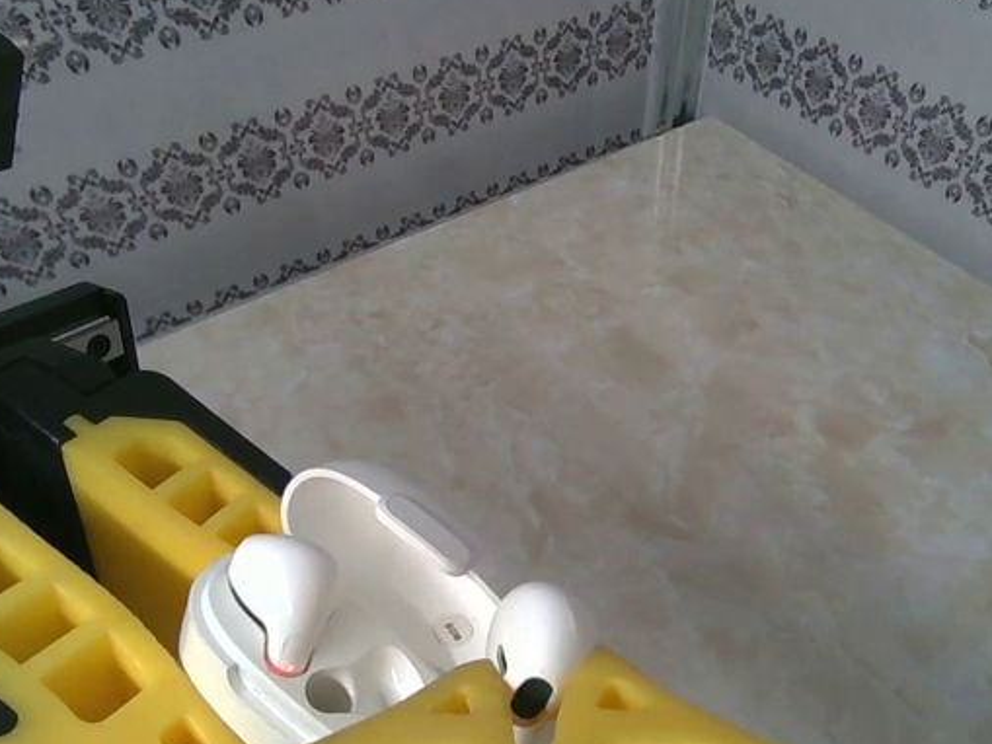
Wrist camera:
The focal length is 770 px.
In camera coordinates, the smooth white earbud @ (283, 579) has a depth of 4.1 inches.
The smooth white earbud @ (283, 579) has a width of 0.5 inches.
